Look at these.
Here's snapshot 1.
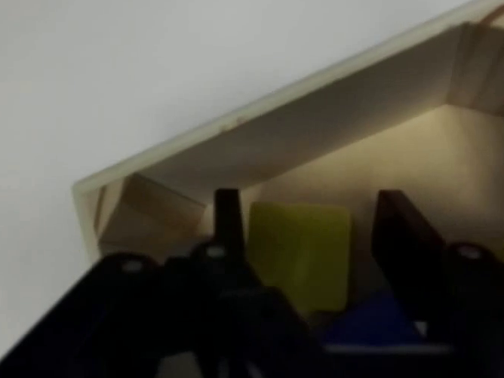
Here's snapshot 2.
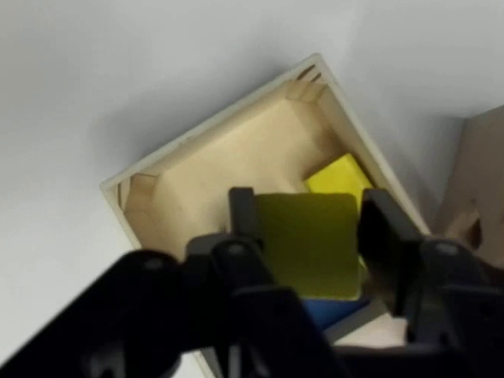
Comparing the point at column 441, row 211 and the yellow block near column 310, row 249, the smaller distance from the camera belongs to the yellow block near column 310, row 249.
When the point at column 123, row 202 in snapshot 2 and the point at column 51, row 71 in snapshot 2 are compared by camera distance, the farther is the point at column 51, row 71 in snapshot 2.
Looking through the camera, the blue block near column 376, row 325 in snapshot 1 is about 15.0 centimetres away.
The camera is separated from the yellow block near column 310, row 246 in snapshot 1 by 18.1 centimetres.
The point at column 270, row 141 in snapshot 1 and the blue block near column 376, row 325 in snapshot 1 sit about 6.0 centimetres from each other.
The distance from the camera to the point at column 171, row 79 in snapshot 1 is 22.6 centimetres.
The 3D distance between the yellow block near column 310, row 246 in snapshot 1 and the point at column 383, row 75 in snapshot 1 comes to 6.0 centimetres.
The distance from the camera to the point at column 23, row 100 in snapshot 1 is 24.3 centimetres.
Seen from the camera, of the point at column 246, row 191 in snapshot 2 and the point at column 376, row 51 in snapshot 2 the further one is the point at column 376, row 51 in snapshot 2.
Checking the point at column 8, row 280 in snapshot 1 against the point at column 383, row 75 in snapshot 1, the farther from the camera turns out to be the point at column 8, row 280 in snapshot 1.
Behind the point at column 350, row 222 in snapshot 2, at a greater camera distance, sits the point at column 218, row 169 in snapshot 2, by 17.0 centimetres.
